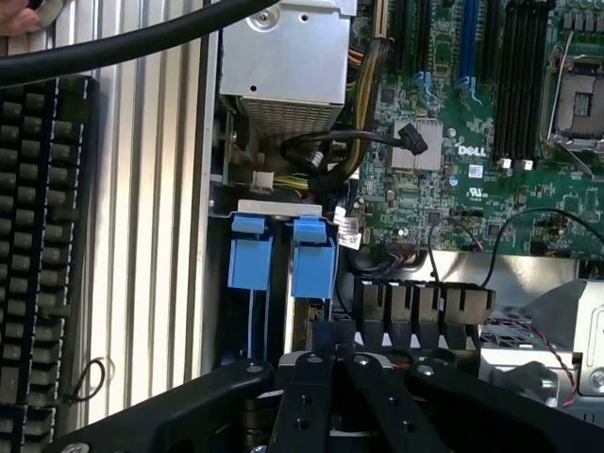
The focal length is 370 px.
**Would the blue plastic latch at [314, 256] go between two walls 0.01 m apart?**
No

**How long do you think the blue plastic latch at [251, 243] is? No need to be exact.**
0.04 m

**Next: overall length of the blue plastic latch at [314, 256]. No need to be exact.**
0.04 m

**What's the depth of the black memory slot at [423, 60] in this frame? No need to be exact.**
0.32 m

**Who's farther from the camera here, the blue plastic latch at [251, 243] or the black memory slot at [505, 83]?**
The black memory slot

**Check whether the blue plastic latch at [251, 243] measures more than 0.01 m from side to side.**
Yes

